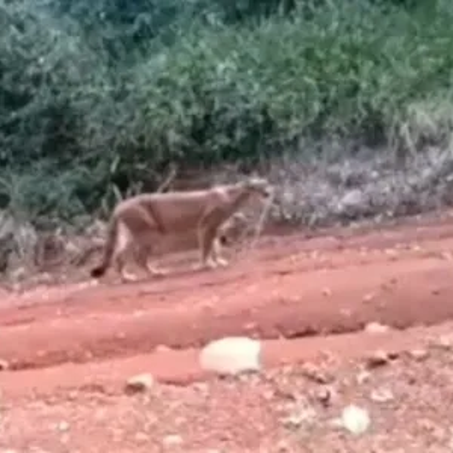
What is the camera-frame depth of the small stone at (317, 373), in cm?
489.6
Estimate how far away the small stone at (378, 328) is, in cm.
571.7
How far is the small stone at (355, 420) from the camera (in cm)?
432.0
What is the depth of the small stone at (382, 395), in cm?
457.4
